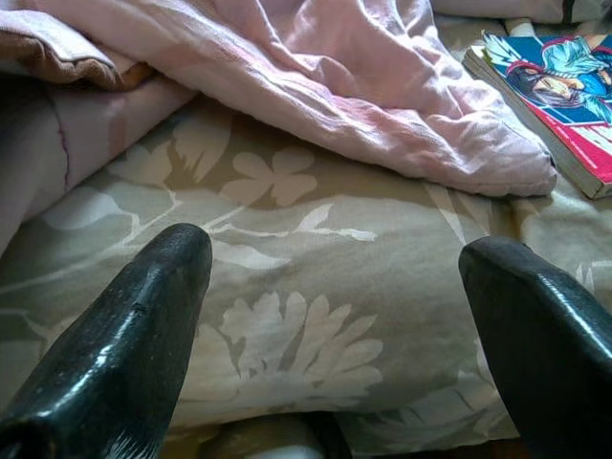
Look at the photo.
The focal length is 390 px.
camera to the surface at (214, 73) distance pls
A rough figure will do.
18 cm
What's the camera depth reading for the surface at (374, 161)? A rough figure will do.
21 cm
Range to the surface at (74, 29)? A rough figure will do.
17 cm
